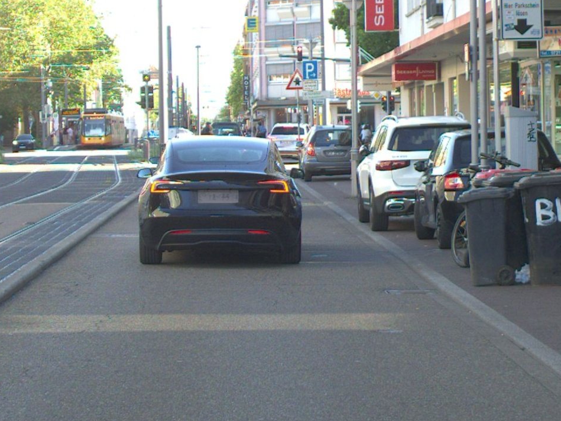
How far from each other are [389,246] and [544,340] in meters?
11.4

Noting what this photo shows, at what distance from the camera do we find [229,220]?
21929 mm

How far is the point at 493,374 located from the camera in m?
12.6

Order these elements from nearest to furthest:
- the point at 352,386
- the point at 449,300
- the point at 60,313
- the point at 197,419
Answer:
the point at 197,419 → the point at 352,386 → the point at 60,313 → the point at 449,300

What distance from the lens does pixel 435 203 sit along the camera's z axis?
2722cm

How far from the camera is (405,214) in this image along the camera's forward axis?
2941 cm

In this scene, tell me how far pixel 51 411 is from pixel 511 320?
579 centimetres

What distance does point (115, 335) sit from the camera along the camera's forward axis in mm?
14898

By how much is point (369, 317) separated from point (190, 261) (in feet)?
19.1

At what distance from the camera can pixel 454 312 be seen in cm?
1671

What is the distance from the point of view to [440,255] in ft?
77.3

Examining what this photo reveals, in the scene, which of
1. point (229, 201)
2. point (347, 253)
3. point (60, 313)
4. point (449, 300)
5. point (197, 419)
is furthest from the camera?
point (347, 253)

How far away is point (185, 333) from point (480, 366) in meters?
2.85

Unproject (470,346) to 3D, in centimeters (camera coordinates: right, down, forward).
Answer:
(132, 94, 1412)

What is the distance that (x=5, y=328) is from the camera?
50.6ft

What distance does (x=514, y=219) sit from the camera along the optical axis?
63.2 ft

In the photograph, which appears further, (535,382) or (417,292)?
(417,292)

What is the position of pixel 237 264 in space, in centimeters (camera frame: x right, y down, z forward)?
(-48, 59, 2236)

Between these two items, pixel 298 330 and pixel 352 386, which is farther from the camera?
pixel 298 330

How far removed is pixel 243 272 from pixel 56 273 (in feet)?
6.37

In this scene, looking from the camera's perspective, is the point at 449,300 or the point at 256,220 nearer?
the point at 449,300

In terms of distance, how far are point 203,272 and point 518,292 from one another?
408 centimetres

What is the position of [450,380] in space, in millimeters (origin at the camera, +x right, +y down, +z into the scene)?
(1029, 1021, 12289)
